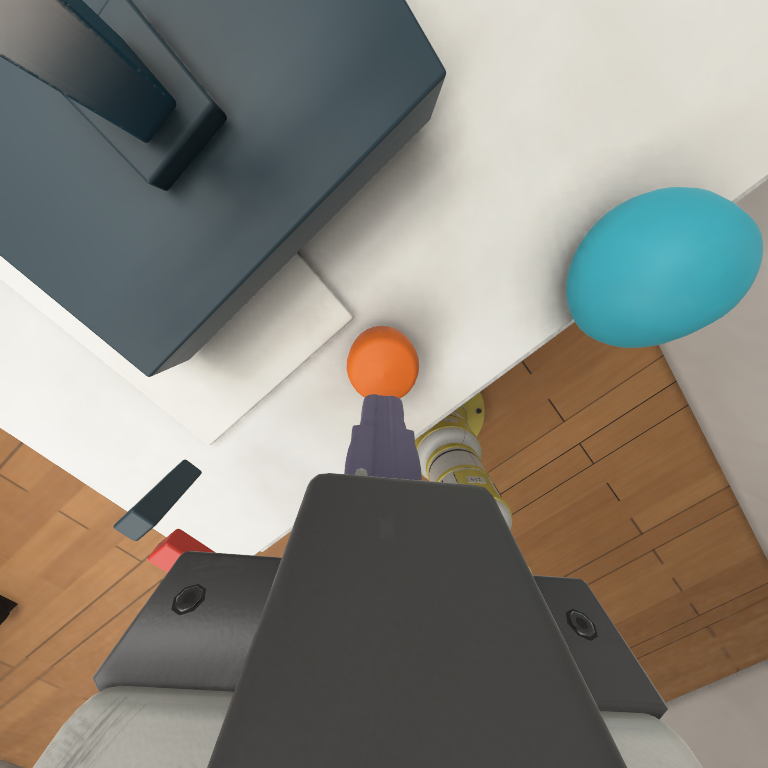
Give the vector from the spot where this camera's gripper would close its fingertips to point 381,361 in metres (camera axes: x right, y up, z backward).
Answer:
(-0.001, 0.029, -0.028)

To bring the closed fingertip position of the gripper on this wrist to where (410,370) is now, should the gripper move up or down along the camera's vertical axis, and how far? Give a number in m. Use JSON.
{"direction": "up", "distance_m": 0.023}

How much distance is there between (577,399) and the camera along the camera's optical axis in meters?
1.198

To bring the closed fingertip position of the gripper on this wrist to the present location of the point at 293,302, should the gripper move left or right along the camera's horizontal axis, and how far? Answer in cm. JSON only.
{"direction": "left", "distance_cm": 6.9}

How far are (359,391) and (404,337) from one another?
0.165 ft

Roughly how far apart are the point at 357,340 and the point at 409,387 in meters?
0.050

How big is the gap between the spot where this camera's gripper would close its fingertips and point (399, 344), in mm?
52

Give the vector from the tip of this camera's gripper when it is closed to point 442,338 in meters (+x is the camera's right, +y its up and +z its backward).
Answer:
(0.050, 0.052, -0.076)

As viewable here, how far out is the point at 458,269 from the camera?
22.7cm

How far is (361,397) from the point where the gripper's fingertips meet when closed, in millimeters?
94

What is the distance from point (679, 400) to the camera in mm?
1216

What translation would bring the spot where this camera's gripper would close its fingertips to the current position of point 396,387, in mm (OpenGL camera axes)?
(10, 12, -37)

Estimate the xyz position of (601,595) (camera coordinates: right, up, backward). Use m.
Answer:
(1.208, -1.175, -1.614)

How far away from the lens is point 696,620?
1.719 m

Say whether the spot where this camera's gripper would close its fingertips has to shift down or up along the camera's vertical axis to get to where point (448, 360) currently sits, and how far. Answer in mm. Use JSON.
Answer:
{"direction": "up", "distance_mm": 34}

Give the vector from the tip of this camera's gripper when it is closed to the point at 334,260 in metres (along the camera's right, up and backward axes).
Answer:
(-0.037, 0.108, -0.053)

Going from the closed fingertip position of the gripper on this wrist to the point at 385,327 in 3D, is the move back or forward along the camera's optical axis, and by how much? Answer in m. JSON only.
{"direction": "forward", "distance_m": 0.053}

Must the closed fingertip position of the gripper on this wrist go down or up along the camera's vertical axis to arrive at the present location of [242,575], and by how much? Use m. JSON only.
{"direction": "down", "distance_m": 0.021}

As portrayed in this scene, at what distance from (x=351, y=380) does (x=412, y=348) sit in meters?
0.049

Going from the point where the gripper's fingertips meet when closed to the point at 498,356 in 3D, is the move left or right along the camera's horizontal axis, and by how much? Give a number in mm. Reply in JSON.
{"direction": "right", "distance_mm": 100}
